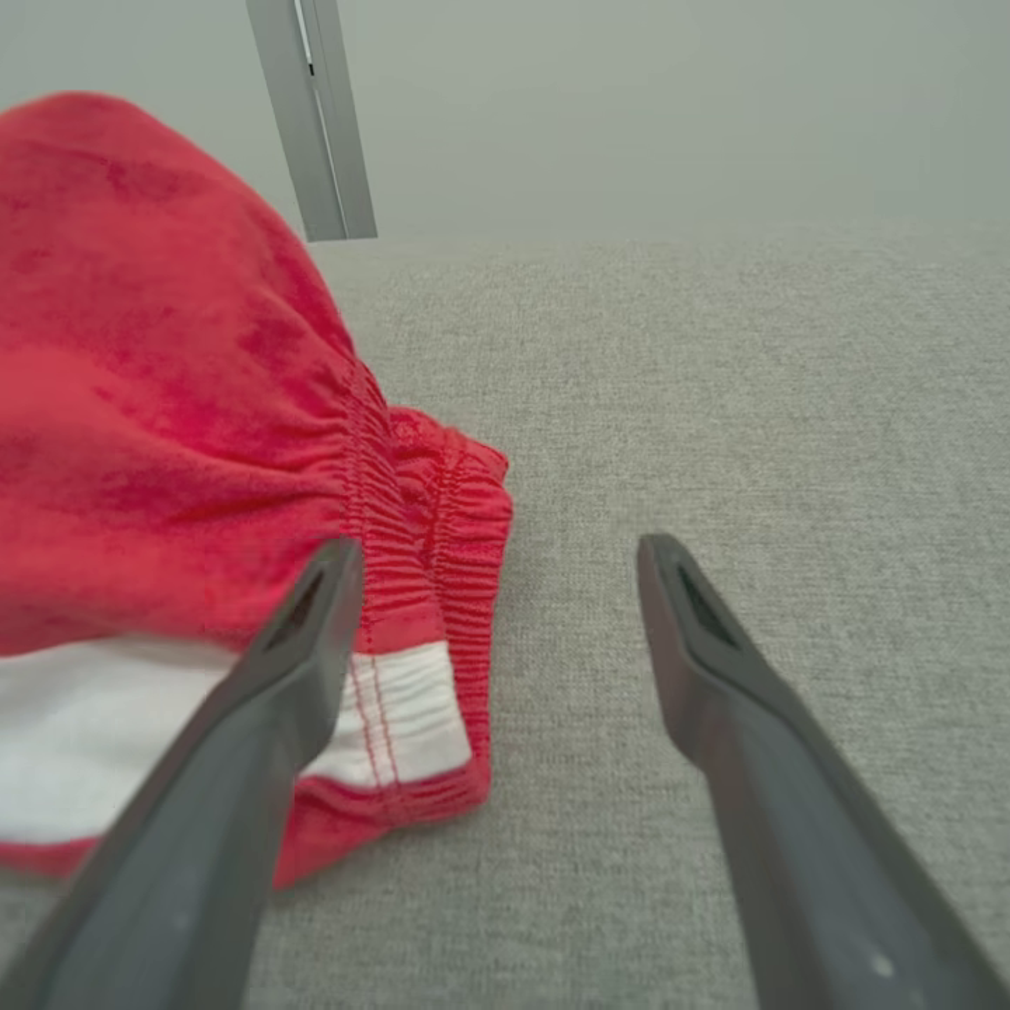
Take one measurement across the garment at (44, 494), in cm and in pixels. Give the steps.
Real size ≈ 13.3 cm
Endpoints: (14, 863), (78, 92)
Size in the image = √((78 − 14)² + (863 − 92)²) = 774 px
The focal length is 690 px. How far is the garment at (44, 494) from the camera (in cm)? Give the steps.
Distance from the camera = focal length × real size / size in the image = 690 × 13.3 / 774 = 11.9 cm
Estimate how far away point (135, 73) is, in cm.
59.4
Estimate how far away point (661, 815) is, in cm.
12.9
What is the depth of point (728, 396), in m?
0.217
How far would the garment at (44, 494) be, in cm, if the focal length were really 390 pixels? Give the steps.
Distance from the camera = focal length × real size / size in the image = 390 × 13.3 / 774 = 6.7 cm
